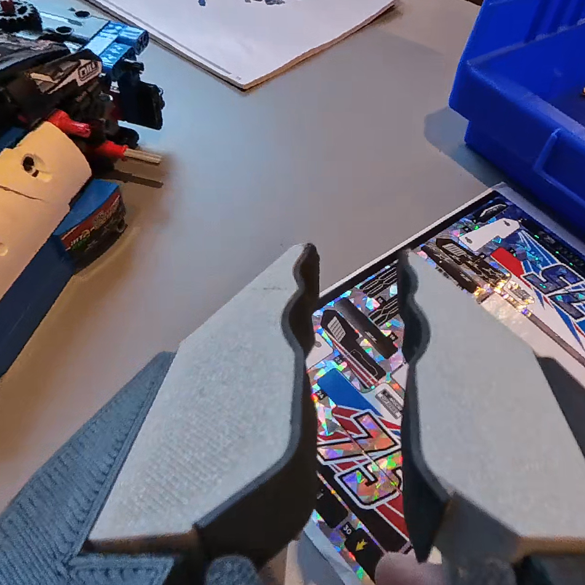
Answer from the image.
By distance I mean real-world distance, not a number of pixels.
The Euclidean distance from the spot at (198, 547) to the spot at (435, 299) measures 3 inches.
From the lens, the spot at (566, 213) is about 10 inches away.
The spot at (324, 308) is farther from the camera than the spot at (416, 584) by 3 inches.
